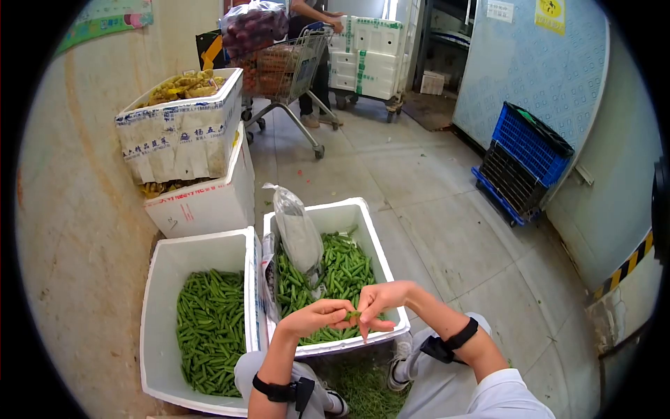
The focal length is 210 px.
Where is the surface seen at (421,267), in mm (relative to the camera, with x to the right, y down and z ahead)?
(380, 269, 945)

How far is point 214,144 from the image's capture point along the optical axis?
57.7cm

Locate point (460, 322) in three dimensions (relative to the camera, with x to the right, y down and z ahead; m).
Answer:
(0.204, 0.193, 0.291)

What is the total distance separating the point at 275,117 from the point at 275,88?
2.783 feet

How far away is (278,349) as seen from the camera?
295 millimetres

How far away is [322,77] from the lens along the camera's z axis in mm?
1507

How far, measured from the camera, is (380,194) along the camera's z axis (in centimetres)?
124.8

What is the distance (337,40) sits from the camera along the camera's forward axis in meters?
1.539

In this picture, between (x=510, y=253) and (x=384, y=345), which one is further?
(x=510, y=253)

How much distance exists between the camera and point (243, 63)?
1.100 m

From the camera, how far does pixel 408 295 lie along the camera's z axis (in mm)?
339

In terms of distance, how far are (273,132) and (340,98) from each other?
0.785 meters

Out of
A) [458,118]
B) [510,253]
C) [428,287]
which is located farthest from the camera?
[458,118]

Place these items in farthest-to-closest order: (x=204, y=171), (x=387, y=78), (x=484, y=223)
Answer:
(x=387, y=78) > (x=484, y=223) > (x=204, y=171)

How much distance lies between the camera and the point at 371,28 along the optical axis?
127.6 centimetres

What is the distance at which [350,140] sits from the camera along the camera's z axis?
1.665 metres

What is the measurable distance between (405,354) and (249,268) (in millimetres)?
595

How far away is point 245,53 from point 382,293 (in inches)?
61.45

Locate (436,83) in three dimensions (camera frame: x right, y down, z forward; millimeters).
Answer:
(1384, -1868, 2519)

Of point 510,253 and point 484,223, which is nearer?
point 510,253

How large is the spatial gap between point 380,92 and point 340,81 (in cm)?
42.7

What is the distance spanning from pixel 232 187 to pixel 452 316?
0.769m
